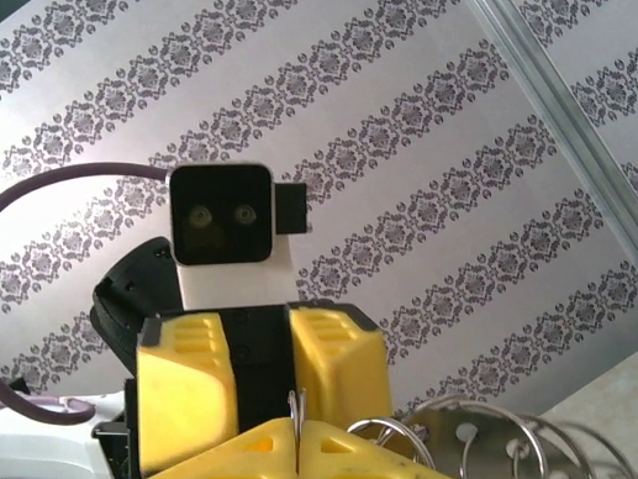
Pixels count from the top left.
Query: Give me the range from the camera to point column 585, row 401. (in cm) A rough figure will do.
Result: 68 cm
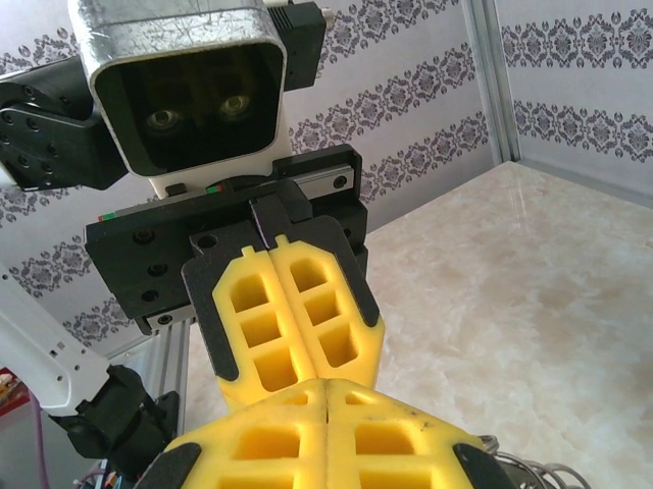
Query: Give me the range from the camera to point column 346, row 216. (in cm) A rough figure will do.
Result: 17 cm
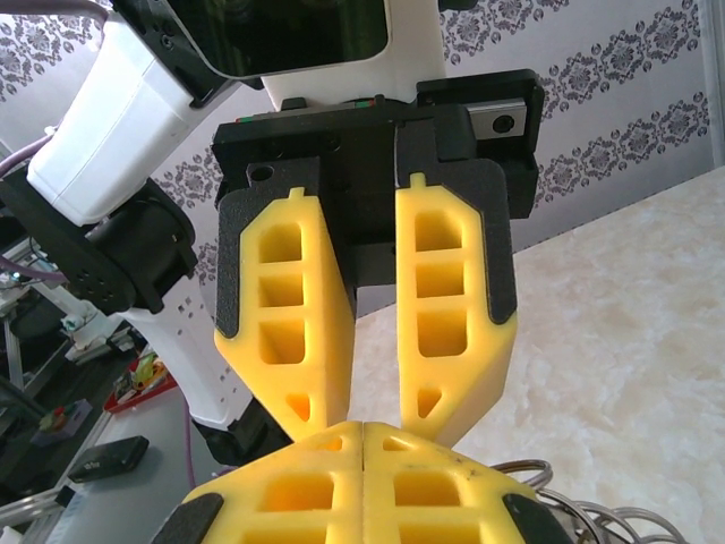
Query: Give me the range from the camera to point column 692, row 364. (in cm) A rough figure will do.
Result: 45 cm
